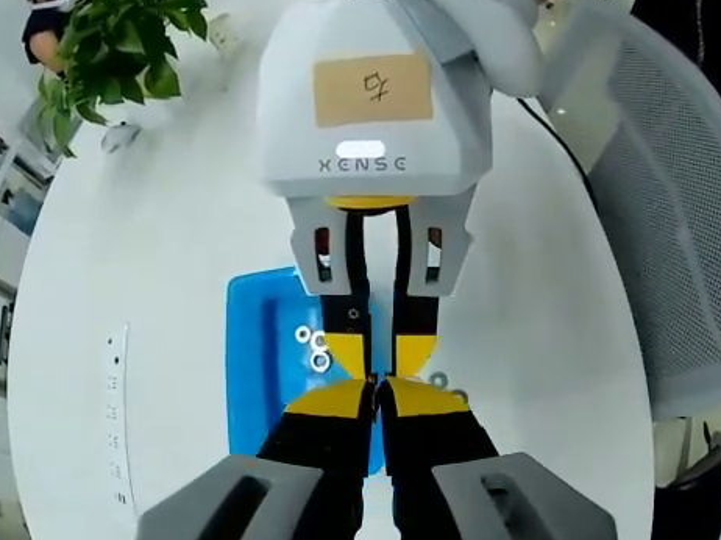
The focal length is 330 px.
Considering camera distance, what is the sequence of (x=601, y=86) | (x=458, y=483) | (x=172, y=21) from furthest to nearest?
(x=172, y=21) > (x=601, y=86) > (x=458, y=483)

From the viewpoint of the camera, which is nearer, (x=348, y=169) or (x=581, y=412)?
(x=348, y=169)

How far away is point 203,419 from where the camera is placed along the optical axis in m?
0.293

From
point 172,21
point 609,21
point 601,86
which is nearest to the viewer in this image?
point 609,21

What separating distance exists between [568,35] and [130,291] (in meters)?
0.660

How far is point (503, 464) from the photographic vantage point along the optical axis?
5.5 centimetres

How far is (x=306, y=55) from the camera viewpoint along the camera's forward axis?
63mm

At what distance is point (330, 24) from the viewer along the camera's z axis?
0.062 metres

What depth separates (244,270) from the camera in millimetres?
345

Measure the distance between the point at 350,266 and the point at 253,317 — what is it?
0.577ft

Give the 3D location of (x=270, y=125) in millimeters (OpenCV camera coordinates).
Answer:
(-21, -32, 68)

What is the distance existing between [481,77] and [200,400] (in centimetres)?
36.0

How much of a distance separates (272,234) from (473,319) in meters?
0.225

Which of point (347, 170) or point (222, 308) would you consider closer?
point (347, 170)

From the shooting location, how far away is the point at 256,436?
0.252 m

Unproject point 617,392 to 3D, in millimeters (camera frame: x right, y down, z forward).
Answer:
(220, 117, 210)

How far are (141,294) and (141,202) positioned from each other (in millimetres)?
170

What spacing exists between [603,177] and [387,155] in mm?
378

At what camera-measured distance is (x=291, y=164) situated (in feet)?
0.229

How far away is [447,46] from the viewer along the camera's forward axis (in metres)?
0.061

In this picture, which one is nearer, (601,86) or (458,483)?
(458,483)

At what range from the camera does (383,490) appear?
0.769ft

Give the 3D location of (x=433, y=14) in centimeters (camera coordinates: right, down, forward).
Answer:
(1.6, -5.8, 5.8)
